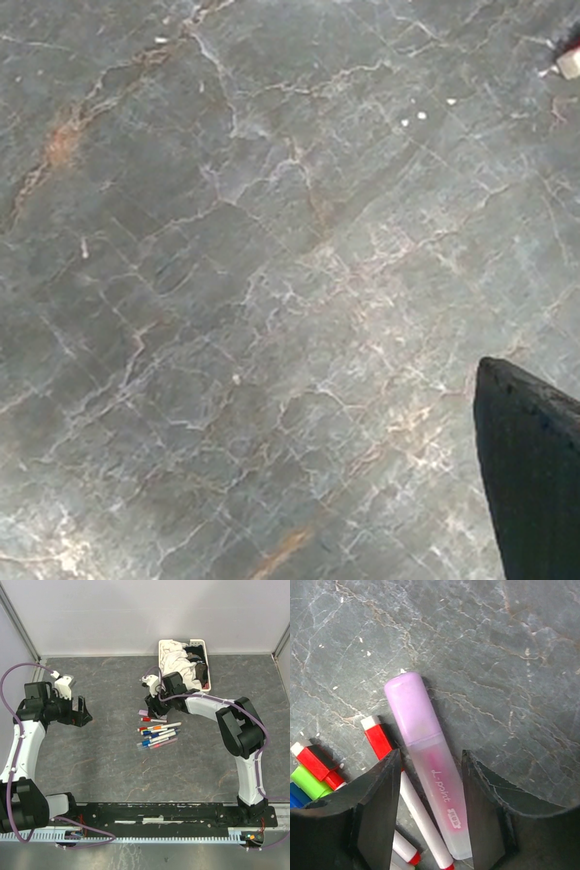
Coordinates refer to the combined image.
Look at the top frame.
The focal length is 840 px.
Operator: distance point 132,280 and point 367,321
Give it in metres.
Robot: About 0.090 m apart.
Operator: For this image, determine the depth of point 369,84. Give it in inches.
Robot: It's 12.4 in away.
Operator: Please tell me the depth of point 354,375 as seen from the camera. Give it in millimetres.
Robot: 319 mm.
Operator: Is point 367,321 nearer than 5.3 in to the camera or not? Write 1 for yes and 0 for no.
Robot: 0
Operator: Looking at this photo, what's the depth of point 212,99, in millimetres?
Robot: Approximately 300 mm.
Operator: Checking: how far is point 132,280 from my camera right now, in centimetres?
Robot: Estimated at 29.5 cm.
